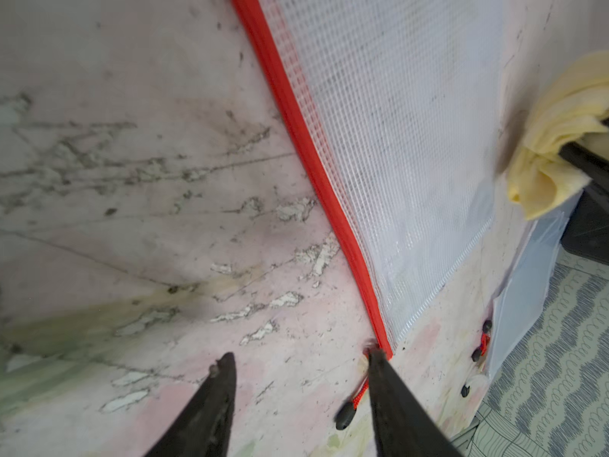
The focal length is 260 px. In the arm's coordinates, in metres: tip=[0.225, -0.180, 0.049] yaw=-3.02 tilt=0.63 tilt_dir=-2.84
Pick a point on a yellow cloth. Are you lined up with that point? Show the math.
Yellow cloth: pixel (595, 91)
Where the gripper would land if lowered vertically: (260, 314)
Gap right in the image ≈ 0.212 m
Gap up in the image ≈ 0.096 m
Image right, in the arm's axes = (cos(yaw), sin(yaw)) = (cos(-3.02), sin(-3.02)) = (-0.993, -0.121)
Image up, in the arm's axes = (-sin(yaw), cos(yaw)) = (0.121, -0.993)
Move = gap right × image right + gap up × image up = 0.212 × (-0.993, -0.121) + 0.096 × (0.121, -0.993) = (-0.199, -0.121) m
Goal = tip + move = (0.225, -0.180) + (-0.199, -0.121) = (0.026, -0.301) m
Length of the move = √((-0.199)² + (-0.121)²) = 0.233 m
Lined up (within 0.02 m)? 0.233 ≥ 0.02, so no
